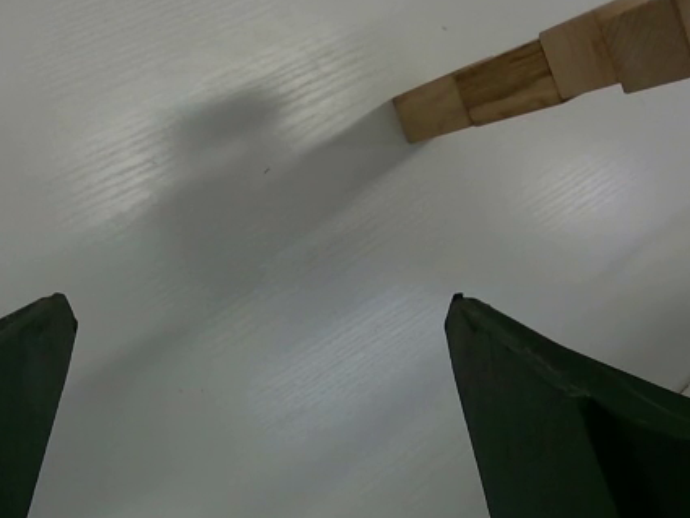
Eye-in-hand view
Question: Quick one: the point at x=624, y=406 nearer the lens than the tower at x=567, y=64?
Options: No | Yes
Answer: Yes

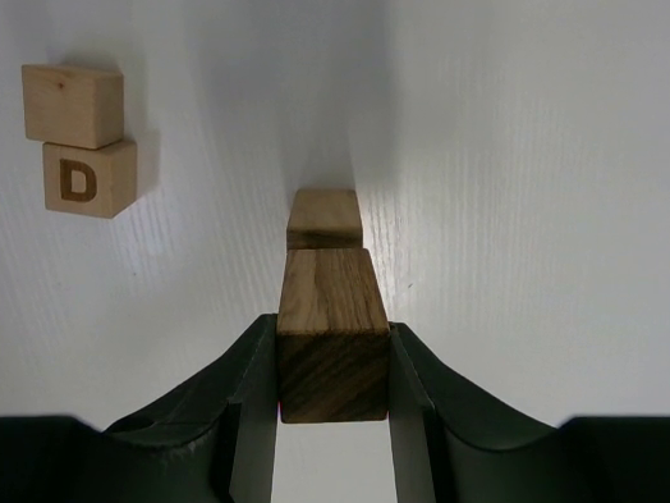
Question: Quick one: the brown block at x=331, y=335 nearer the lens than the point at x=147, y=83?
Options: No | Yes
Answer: Yes

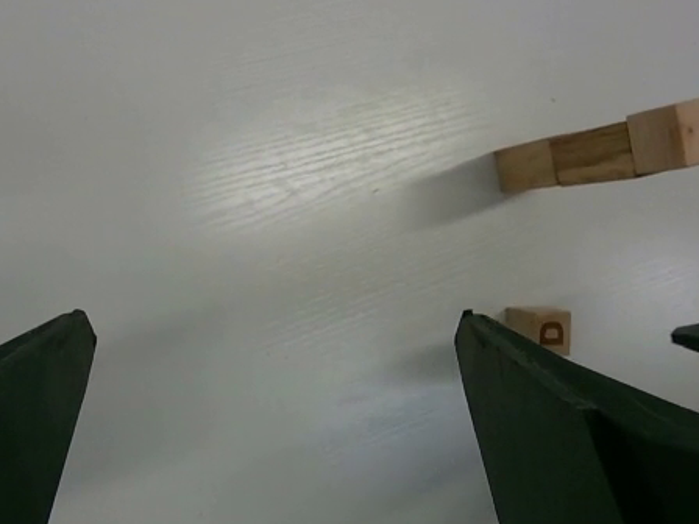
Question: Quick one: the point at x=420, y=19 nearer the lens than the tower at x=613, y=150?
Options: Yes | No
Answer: No

